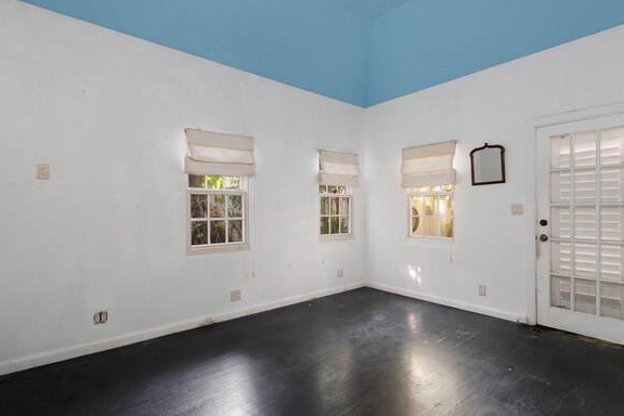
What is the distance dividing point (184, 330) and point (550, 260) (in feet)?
13.0

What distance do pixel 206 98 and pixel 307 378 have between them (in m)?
3.03

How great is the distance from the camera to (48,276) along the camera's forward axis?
284 cm

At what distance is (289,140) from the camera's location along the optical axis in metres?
4.43

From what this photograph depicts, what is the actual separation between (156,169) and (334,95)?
273 centimetres

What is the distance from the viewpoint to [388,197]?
16.4 ft

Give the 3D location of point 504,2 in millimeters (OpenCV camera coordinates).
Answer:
(1915, -2043, 3221)

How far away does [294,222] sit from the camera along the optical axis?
446 cm

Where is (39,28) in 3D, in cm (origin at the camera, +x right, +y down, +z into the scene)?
(-230, -152, 281)

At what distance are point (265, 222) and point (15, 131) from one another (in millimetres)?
2488

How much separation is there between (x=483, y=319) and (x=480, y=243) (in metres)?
0.88

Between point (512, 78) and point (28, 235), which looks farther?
point (512, 78)

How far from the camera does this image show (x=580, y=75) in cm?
319

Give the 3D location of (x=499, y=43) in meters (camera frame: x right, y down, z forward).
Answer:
(2.07, -1.80, 3.56)

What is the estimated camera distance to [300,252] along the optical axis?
179 inches

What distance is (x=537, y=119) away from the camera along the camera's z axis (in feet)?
11.4

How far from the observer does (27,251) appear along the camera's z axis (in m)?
2.76

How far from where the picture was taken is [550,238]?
343cm

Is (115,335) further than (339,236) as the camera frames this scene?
No

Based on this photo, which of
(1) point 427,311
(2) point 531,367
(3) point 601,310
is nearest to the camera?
(2) point 531,367

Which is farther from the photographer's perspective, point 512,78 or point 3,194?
point 512,78

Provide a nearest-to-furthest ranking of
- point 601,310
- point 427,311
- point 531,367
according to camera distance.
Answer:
point 531,367, point 601,310, point 427,311

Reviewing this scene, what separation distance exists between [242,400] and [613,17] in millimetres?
4470
